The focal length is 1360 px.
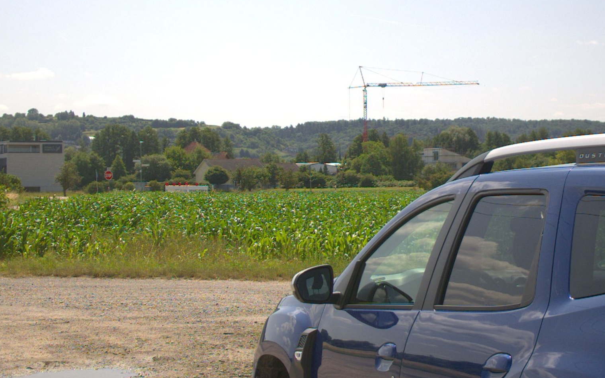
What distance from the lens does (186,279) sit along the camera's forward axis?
798 inches

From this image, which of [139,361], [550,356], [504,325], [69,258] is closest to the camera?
[550,356]

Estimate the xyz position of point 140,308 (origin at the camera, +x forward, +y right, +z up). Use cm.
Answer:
(1644, -195, -144)

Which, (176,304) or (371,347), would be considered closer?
(371,347)

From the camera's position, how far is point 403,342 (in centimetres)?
478

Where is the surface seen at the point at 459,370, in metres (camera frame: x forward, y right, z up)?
(4.43, 0.51, -0.58)

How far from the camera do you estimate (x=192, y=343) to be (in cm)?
1298

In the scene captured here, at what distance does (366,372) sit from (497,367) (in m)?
1.09

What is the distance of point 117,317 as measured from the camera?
1545 cm

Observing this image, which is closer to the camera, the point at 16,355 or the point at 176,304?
the point at 16,355

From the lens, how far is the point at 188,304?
16845mm

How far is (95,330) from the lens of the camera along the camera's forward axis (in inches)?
552

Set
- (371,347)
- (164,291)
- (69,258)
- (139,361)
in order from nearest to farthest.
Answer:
(371,347) → (139,361) → (164,291) → (69,258)

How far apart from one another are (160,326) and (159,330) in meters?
0.49

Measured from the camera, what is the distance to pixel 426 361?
4.57 m

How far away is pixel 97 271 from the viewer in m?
21.1

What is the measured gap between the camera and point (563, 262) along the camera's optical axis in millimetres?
4101

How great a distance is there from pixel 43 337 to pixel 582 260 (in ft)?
33.4

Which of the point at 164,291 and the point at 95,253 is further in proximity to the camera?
the point at 95,253

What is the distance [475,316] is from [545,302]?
2.82 ft

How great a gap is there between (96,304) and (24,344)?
3971 millimetres

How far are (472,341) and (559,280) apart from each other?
47 cm

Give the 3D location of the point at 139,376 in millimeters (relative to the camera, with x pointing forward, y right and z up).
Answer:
(11032, -1319, -1503)
